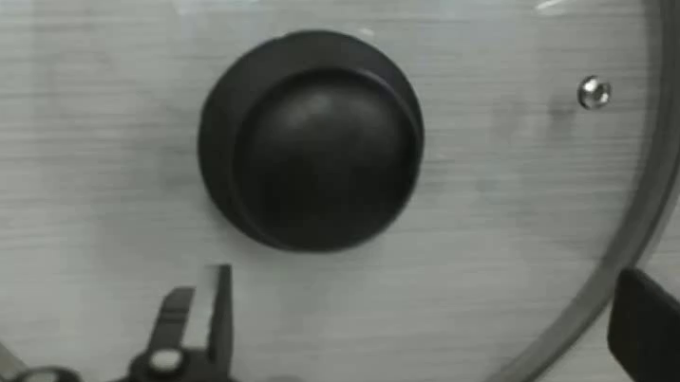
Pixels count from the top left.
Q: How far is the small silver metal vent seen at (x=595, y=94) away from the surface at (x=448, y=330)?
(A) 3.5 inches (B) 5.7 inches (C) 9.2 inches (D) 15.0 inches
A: A
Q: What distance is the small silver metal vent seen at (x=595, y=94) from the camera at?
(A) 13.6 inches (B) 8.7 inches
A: B
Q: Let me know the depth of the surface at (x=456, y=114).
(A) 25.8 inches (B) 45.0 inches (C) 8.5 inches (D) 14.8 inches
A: C
